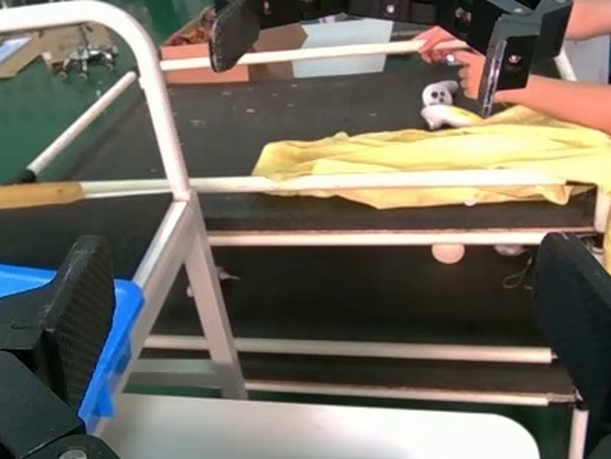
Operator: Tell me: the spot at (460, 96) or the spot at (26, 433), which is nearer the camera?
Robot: the spot at (26, 433)
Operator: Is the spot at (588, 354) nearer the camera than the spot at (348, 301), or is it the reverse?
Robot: the spot at (588, 354)
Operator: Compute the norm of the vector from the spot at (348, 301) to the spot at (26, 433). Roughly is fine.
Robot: 1.4m
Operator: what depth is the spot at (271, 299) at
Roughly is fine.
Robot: 1.5m
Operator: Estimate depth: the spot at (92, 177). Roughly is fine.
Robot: 1.4m
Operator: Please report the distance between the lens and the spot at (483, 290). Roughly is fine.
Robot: 1.5m
